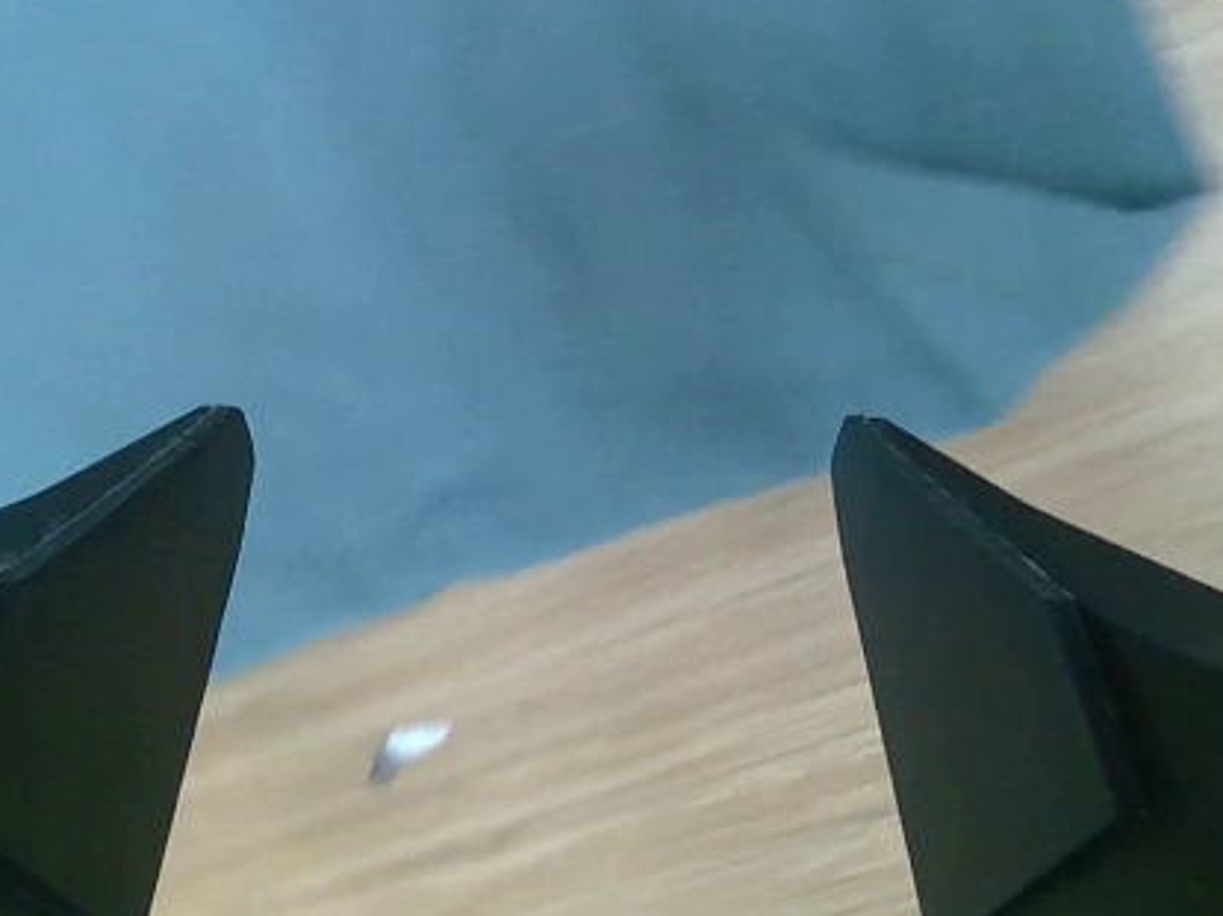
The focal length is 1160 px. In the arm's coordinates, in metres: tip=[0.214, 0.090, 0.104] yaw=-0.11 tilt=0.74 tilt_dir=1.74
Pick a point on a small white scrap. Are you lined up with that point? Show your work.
Small white scrap: pixel (411, 743)
Where the gripper would land if lowered vertically: (654, 320)
Error right in the image ≈ -0.056 m
Error up in the image ≈ -0.105 m
Image right, in the arm's axes = (cos(yaw), sin(yaw)) = (cos(-0.11), sin(-0.11)) = (0.994, -0.110)
Image up, in the arm's axes = (-sin(yaw), cos(yaw)) = (0.110, 0.994)
Move = error right · image right + error up · image up = -0.056 · (0.994, -0.110) + (-0.105) · (0.110, 0.994) = (-0.067, -0.098) m
New position = tip + move = (0.214, 0.090) + (-0.067, -0.098) = (0.147, -0.008) m
Length of the move = √((-0.067)² + (-0.098)²) = 0.119 m
Lined up (within 0.02 m)? 0.119 ≥ 0.02, so no
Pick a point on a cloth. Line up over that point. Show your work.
Cloth: pixel (540, 51)
Where the gripper would land if lowered vertically: (654, 320)
Error right in the image ≈ -0.024 m
Error up in the image ≈ 0.055 m
Image right, in the arm's axes = (cos(yaw), sin(yaw)) = (cos(-0.11), sin(-0.11)) = (0.994, -0.110)
Image up, in the arm's axes = (-sin(yaw), cos(yaw)) = (0.110, 0.994)
Move = error right · image right + error up · image up = -0.024 · (0.994, -0.110) + 0.055 · (0.110, 0.994) = (-0.018, 0.057) m
New position = tip + move = (0.214, 0.090) + (-0.018, 0.057) = (0.196, 0.147) m
Length of the move = √((-0.018)² + 0.057²) = 0.060 m
Lined up before moving (within 0.02 m)? 0.060 ≥ 0.02, so no
